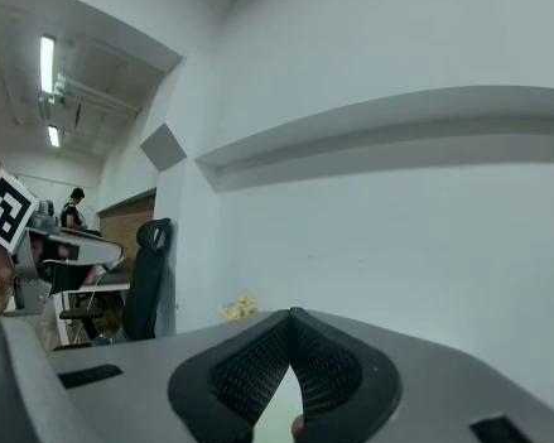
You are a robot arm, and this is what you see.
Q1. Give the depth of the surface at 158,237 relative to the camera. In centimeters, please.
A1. 85.7 cm

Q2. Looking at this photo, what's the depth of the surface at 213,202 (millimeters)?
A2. 1010 mm

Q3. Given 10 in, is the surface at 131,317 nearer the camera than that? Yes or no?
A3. no

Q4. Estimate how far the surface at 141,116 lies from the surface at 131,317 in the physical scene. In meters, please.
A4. 2.547 m

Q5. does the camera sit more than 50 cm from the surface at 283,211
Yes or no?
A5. yes

